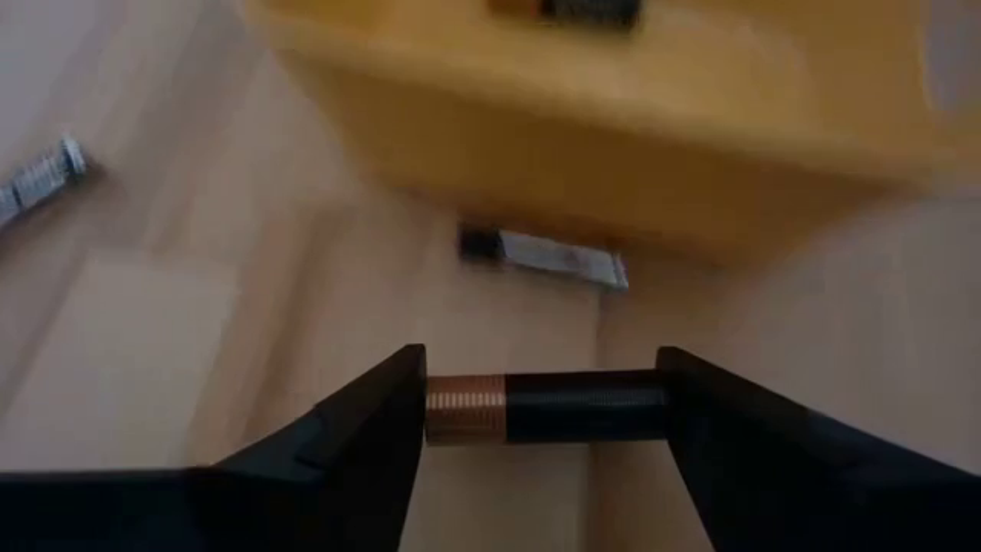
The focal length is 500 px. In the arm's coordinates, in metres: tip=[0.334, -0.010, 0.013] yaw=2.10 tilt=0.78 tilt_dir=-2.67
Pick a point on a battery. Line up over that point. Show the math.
Battery: at (546, 410)
Going straight down, the gripper lands at: (540, 367)
Error right in the picture ≈ -0.001 m
Error up in the picture ≈ -0.011 m
Picture right, in the arm's axes = (cos(yaw), sin(yaw)) = (cos(2.10), sin(2.10)) = (-0.505, 0.863)
Picture up, in the arm's axes = (-sin(yaw), cos(yaw)) = (-0.863, -0.505)
Move = error right × picture right + error up × picture up = -0.001 × (-0.505, 0.863) + (-0.011) × (-0.863, -0.505) = (0.010, 0.005) m
Target = tip + move = (0.334, -0.010) + (0.010, 0.005) = (0.344, -0.005) m
Length of the move = √(0.010² + 0.005²) = 0.011 m
Lined up already (within 0.02 m)? 0.011 < 0.02, so yes
